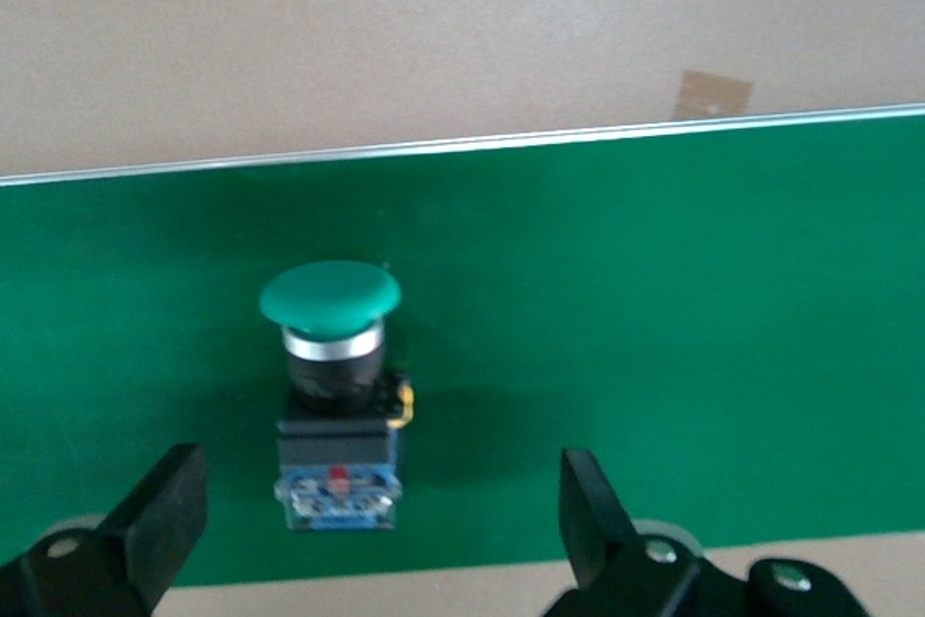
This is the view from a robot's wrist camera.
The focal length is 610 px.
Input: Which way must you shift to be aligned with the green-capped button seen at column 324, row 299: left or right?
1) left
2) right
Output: 1
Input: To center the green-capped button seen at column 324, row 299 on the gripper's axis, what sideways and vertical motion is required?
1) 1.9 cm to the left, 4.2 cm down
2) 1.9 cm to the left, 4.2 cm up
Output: 2
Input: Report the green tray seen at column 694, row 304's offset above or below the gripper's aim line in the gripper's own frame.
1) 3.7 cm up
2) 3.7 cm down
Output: 1
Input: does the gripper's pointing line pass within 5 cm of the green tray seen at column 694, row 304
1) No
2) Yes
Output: 1
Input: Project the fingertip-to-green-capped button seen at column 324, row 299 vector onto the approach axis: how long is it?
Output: 1.7 cm
